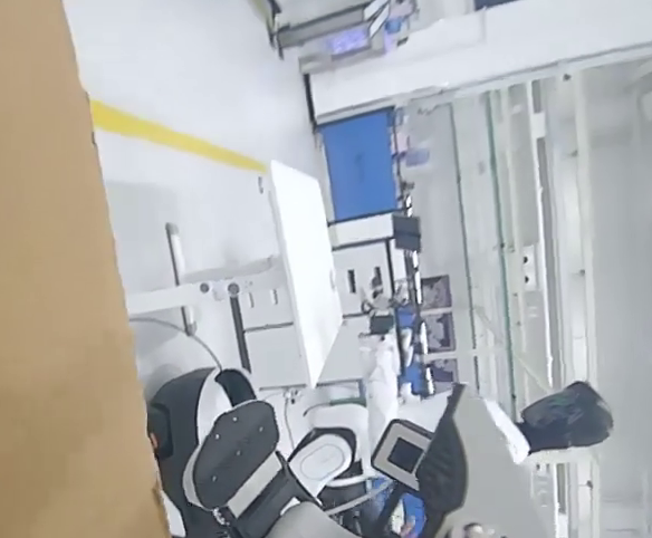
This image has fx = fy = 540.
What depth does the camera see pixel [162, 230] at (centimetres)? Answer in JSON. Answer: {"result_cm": 237.1}
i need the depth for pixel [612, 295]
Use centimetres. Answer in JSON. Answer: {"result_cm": 616.8}
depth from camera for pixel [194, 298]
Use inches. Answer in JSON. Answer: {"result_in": 57.1}
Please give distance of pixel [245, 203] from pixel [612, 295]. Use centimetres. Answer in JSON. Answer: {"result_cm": 423.3}
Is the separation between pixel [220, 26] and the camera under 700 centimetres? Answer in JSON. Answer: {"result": true}
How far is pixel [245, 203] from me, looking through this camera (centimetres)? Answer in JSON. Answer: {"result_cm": 371.4}
